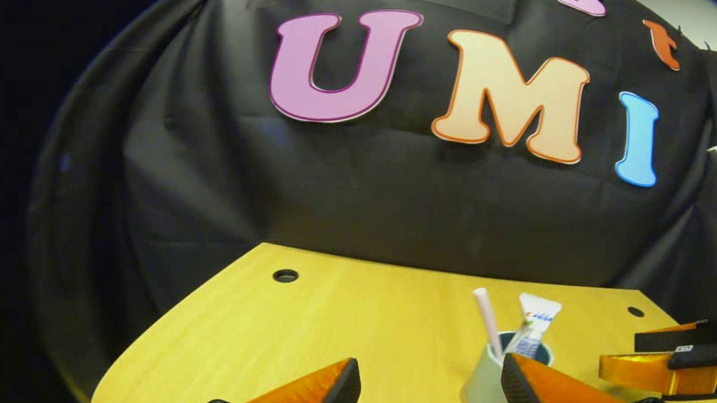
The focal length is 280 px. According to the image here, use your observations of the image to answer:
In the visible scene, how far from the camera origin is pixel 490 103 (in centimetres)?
49.9

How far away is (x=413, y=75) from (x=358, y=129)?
0.544ft

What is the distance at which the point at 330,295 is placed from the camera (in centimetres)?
49.9

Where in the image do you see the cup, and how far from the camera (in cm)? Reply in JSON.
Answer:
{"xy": [488, 381], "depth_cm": 21.3}

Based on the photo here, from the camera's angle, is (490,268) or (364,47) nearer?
(364,47)

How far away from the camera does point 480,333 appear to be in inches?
15.65

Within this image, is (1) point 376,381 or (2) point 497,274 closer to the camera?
(1) point 376,381

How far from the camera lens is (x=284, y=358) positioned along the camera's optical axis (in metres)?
0.32

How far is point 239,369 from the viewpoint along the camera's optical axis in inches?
11.36

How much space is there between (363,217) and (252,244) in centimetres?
30.0

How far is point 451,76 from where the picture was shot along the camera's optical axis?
49.3 cm

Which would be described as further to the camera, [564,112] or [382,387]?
[564,112]

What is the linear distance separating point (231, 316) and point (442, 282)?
0.45 meters

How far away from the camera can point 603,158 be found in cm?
47.7

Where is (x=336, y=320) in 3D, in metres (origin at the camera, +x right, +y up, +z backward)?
(-0.047, -0.220, -0.424)

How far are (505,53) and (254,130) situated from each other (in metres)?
0.56

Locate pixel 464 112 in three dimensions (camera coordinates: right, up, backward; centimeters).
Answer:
(20.3, 21.4, -51.3)

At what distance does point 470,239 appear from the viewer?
599 millimetres
